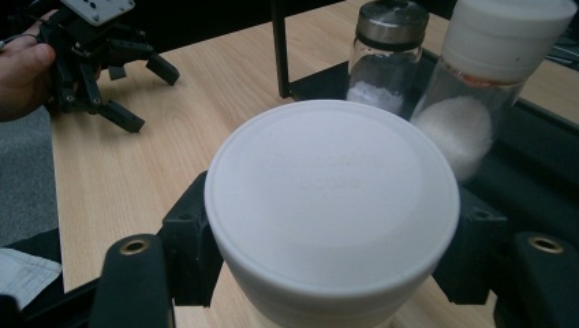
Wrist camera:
the depth at the white lid at [332, 189] (cm)? Just the number. -> 7.3
What distance is the spot at pixel [542, 64] from the camera at (cm)? Just the number. -> 37.0
What's the camera's distance to the spot at pixel [557, 85] (cm)? Just the number. -> 34.0
Tell me how far it is between the spot at pixel [347, 194] and the white lid at [332, 189]. Use cm. Just the number. -> 0.4
How much distance separates the camera from the spot at pixel [355, 223] (cm)? Just the number. -> 6.6
Report the depth value at the spot at pixel [198, 209]. Use cm. Just the number. -> 7.5
From this vantage point, how far off is the spot at pixel [317, 149] (cm)? Just the number. -> 8.1
